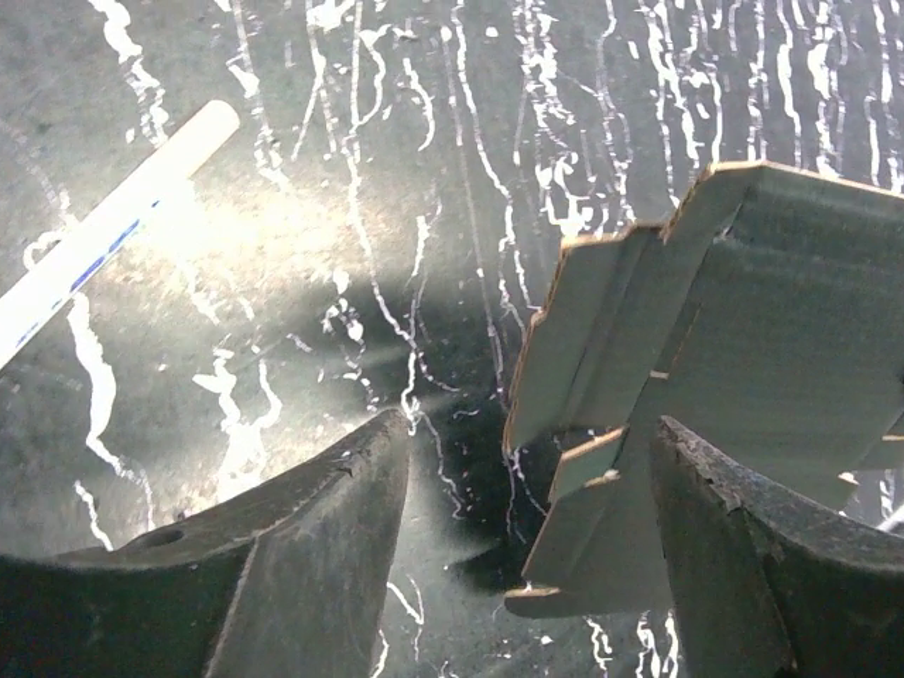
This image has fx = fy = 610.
(1) In the approach direction, what's the distance between the fingertips and the white marker, in mm? Reply in plain English.
Solution: Around 47 millimeters to go.
(2) how much to nudge the hand left or right for the white marker
(Unit: mm) Reply in plain English.
Solution: Should be 155 millimeters left.
